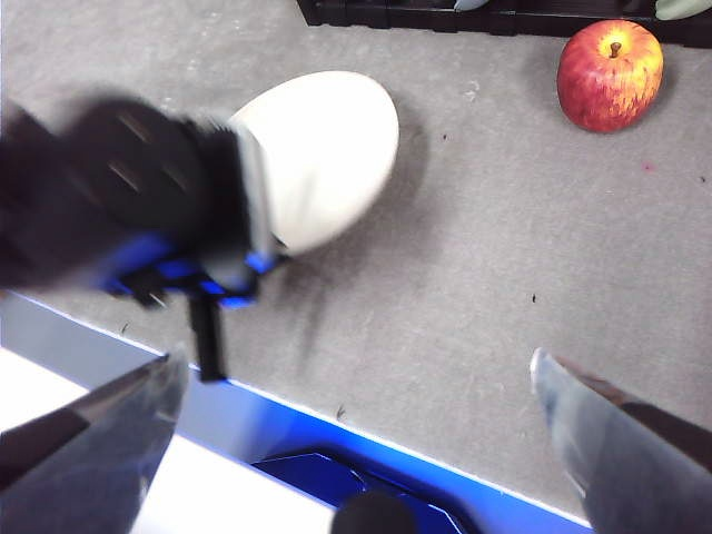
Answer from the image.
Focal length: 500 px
1. To point directly at the apple at column 611, row 76, which way does the arm need to shift in the wrist camera view, upward or downward?
up
2. Would the gripper still be short of the apple at column 611, row 76 after advancing 4.2 inches in the direction it points? Answer yes or no.
yes
3. The plate at column 328, row 150: how far in front of the fingers, along the direction the hand points in inches?
13.9
4. How far must I translate sideways so my jaws align with the apple at column 611, row 76 in inches?
6.6 to the right
5. Is the plate at column 328, row 150 leftwards compared to the claw? Answer yes or no.
yes
